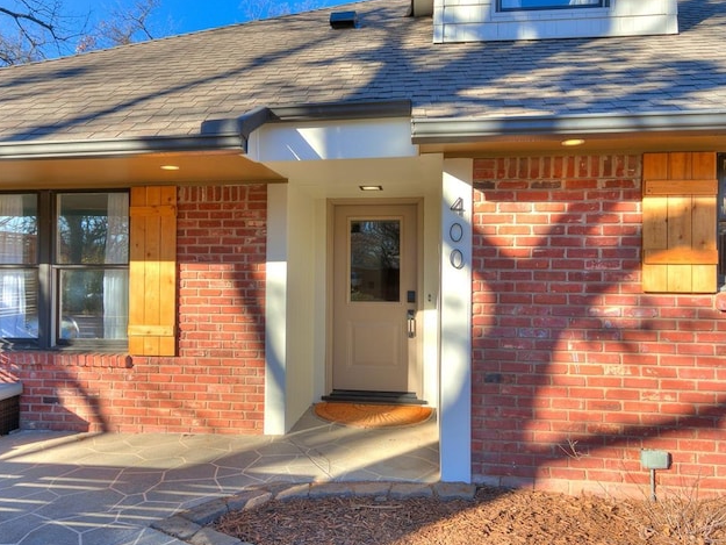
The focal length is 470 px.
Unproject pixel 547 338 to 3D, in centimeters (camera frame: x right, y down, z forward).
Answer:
(135, 48, 339)

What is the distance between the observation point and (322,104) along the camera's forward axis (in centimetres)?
349

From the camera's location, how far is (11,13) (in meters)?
9.75

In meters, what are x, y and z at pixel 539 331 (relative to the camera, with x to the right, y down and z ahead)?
(1.29, 0.43, 3.41)

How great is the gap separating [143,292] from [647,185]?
14.4 ft

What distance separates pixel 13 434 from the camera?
14.8 feet

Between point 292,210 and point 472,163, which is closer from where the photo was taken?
point 472,163

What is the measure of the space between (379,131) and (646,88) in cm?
194

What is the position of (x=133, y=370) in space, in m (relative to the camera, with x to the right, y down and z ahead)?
(-2.24, 0.95, 4.55)

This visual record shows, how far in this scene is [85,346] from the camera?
4738 mm

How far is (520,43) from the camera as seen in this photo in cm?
476

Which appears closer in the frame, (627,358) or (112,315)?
(627,358)

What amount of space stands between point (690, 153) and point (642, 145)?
14.1 inches

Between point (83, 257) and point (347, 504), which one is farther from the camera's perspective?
point (83, 257)

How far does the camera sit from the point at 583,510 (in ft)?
10.1

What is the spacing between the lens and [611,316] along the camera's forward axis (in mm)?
3343

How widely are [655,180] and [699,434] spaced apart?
5.91ft

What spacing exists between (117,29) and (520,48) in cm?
1358

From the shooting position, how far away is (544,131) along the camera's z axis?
2915 millimetres

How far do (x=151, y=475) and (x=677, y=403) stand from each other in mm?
3896

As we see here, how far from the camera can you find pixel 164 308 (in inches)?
177
